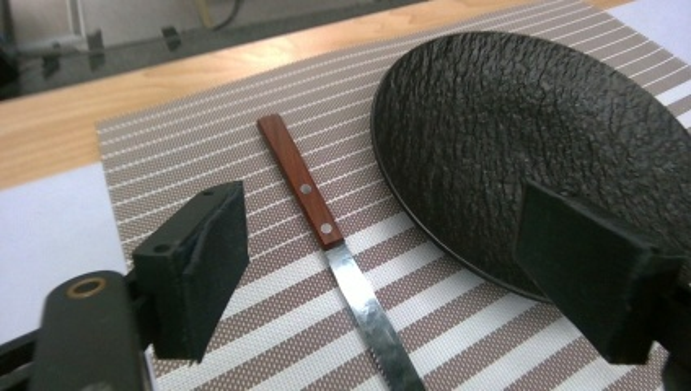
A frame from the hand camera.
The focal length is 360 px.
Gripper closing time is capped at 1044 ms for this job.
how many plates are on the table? Just one
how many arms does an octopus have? Eight
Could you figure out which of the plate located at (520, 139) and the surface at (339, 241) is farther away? plate located at (520, 139)
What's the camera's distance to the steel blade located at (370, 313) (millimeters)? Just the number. 176
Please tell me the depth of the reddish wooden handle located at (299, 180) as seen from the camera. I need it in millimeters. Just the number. 204
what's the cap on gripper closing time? Gripper closing time is capped at 1044 ms.
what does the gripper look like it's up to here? It seems to be lining up to pick up or place tableware on the striped mat.
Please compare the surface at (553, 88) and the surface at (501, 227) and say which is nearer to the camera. surface at (501, 227)
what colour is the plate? Black
